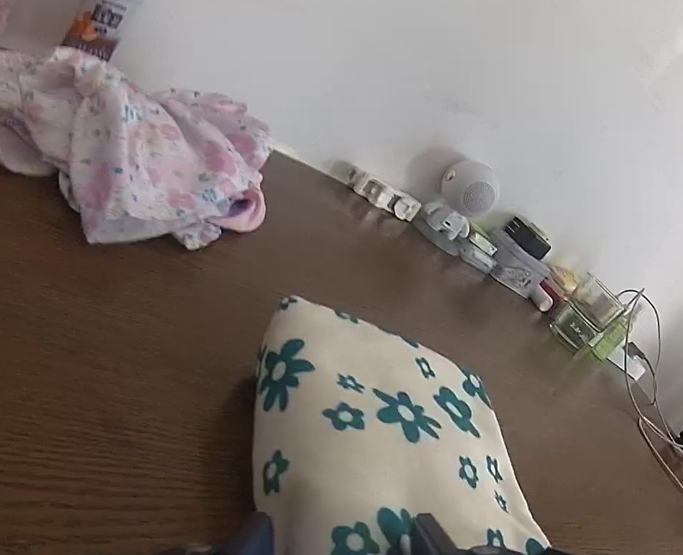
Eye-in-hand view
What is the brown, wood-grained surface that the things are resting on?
It looks like a wooden tabletop.
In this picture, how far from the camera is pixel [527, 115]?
29.8 in
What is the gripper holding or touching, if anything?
It appears to be at the edge of a cream cloth item with teal flowers.
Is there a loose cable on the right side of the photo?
Yes, there is.
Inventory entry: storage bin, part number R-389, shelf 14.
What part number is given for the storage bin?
The part number is R-389.
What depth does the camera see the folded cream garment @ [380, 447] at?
6.6 in
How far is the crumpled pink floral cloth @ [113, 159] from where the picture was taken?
11.0 in
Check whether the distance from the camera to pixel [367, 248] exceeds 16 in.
yes
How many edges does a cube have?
Twelve edges.
